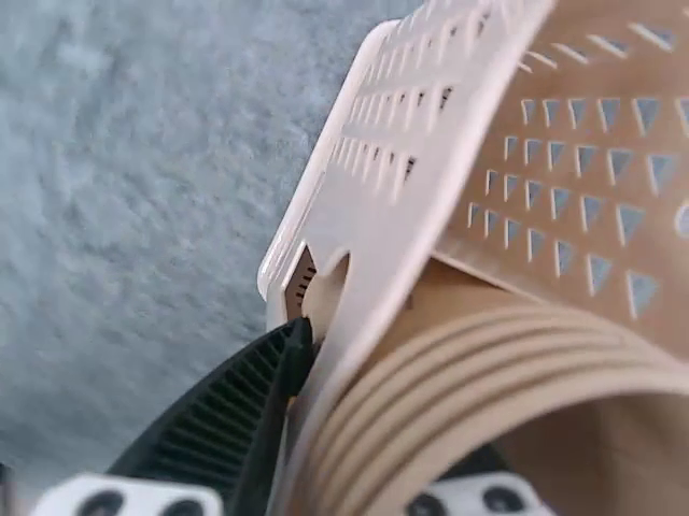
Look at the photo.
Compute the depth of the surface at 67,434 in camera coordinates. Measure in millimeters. 246 millimeters
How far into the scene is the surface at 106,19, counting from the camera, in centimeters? 19.8 centimeters
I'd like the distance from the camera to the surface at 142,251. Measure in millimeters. 226 millimeters
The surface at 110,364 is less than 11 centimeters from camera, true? no
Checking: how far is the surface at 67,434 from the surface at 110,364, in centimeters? 4.5 centimeters
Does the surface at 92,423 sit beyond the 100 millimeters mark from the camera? yes
